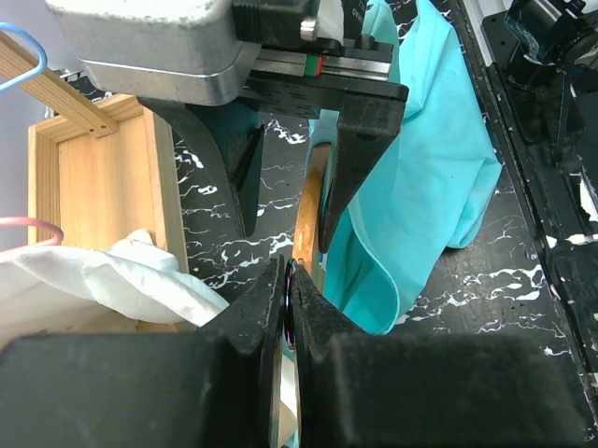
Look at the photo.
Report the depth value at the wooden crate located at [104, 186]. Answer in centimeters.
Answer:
60.5 centimeters
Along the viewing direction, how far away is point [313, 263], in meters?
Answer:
0.195 meters
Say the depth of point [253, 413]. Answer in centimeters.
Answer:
5.9 centimeters
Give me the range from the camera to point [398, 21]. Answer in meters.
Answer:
0.550 meters
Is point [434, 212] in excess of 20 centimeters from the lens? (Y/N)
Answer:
Y
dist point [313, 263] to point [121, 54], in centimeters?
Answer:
13.6 centimeters
